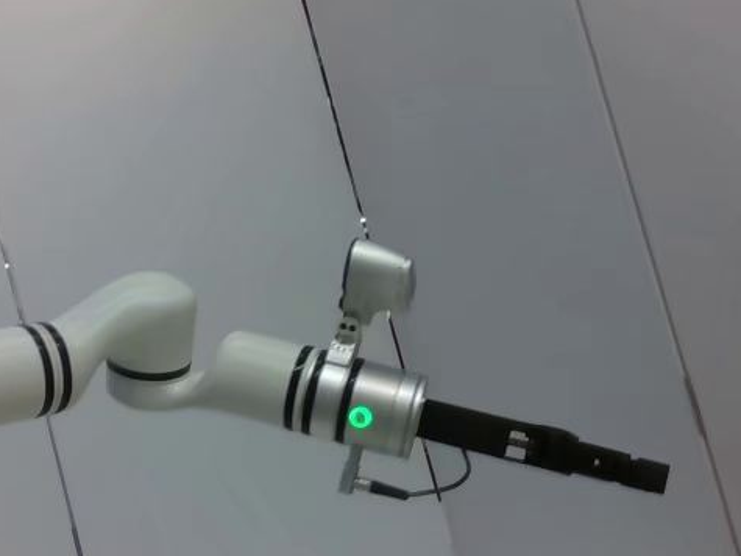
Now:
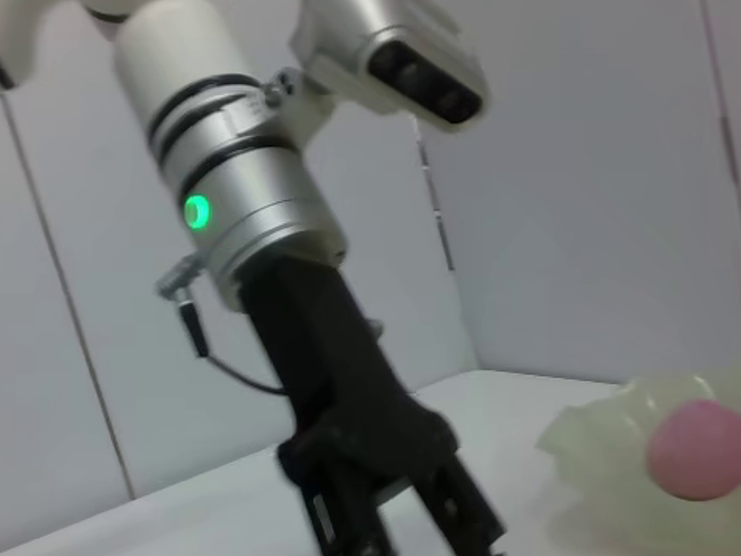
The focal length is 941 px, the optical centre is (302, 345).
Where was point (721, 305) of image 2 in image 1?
[701, 550]
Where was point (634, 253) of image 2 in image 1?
[615, 498]
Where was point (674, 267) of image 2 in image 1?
[654, 513]
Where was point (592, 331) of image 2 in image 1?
out of view
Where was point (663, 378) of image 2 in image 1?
out of view
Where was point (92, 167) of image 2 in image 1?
[106, 409]
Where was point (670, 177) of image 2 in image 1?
[643, 429]
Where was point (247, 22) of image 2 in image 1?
[252, 281]
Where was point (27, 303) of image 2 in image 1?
[34, 539]
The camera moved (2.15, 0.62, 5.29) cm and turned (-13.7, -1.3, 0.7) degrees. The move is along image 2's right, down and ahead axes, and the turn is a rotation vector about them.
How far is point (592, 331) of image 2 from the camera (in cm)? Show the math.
Match in image 1: out of view, so can't triangulate
Estimated depth: about 85.5 cm
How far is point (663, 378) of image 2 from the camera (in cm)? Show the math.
Match in image 1: out of view, so can't triangulate
Estimated depth: about 64.2 cm
